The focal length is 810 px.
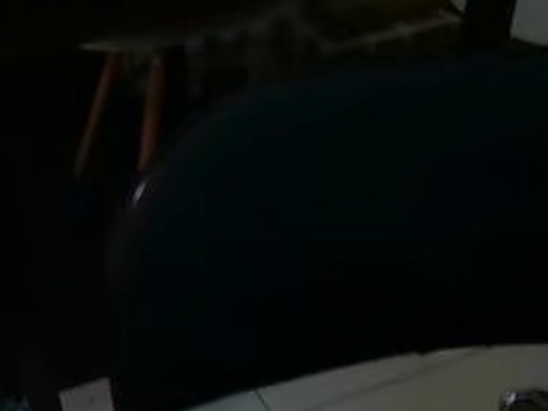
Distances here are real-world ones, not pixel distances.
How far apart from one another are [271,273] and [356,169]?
3.00 inches

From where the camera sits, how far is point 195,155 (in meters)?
0.459

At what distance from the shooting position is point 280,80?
48.5 cm

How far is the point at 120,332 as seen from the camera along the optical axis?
1.504 feet

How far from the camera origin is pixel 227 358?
480 millimetres

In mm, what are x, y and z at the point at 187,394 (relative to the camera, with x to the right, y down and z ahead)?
(-51, 112, 477)

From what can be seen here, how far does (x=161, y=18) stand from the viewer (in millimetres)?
802

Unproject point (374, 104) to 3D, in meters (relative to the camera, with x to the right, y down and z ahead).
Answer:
(0.056, -0.056, 0.482)

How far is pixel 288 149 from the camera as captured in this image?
1.543ft

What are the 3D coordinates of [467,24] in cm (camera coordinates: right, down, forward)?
(22.3, -20.7, 101.0)

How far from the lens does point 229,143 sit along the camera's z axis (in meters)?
0.462

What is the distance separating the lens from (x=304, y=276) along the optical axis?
0.482 meters

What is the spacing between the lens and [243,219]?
46.6cm
